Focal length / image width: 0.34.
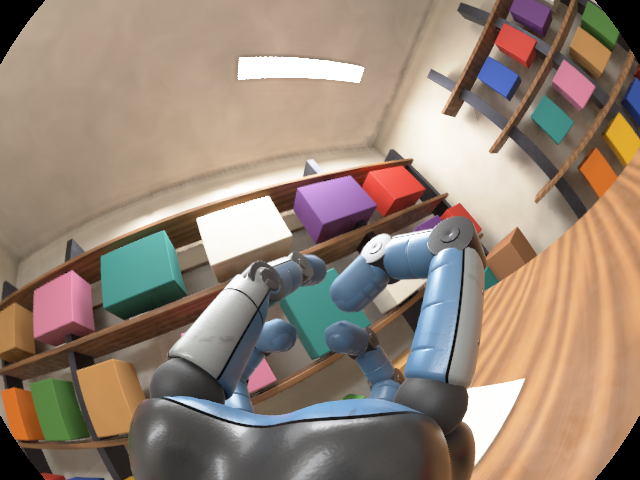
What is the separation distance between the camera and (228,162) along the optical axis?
1735mm

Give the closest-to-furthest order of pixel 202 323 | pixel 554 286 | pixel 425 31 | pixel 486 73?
pixel 202 323
pixel 554 286
pixel 486 73
pixel 425 31

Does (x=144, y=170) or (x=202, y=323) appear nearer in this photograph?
(x=202, y=323)

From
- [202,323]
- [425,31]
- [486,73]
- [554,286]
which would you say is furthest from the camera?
[425,31]

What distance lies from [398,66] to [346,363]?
8.711 feet

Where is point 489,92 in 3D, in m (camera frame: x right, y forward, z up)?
(1.446, 1.172, 1.259)

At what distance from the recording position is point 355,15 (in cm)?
105.8

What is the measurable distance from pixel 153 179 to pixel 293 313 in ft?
5.13

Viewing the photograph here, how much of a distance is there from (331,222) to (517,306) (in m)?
0.95

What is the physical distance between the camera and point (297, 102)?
1.60 m

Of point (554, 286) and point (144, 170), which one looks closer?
point (554, 286)

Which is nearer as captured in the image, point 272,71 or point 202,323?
point 202,323

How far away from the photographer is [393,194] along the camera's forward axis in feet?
4.75

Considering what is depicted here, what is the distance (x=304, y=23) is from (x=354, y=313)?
186.4 cm

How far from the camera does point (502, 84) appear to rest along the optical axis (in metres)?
0.89

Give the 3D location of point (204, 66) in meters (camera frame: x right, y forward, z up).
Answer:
(-0.744, 0.964, 1.117)

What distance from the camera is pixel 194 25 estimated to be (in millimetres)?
689

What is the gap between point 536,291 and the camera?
0.36 metres

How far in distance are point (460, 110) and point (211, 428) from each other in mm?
2322

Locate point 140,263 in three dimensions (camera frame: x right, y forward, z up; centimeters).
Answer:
(-84.0, 78.5, -11.0)

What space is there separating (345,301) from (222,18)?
162.4 cm

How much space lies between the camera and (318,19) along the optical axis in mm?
1011

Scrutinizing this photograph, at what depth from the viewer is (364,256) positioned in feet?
0.30
